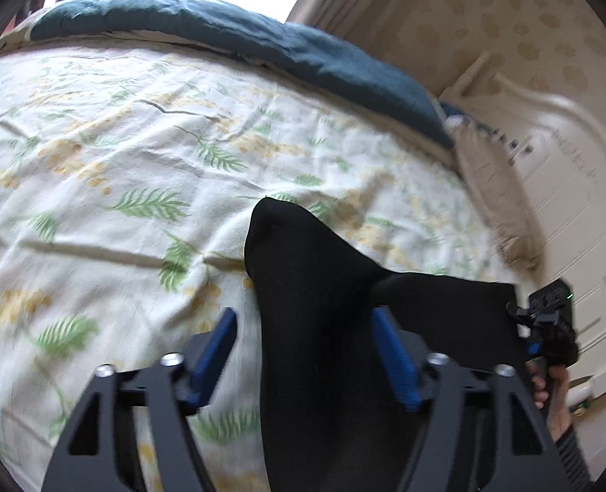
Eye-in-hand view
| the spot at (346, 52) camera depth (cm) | 50.0 |
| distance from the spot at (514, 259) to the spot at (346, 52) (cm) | 71.2 |
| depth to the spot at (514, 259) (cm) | 48.9 |
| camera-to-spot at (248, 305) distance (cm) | 14.4 |
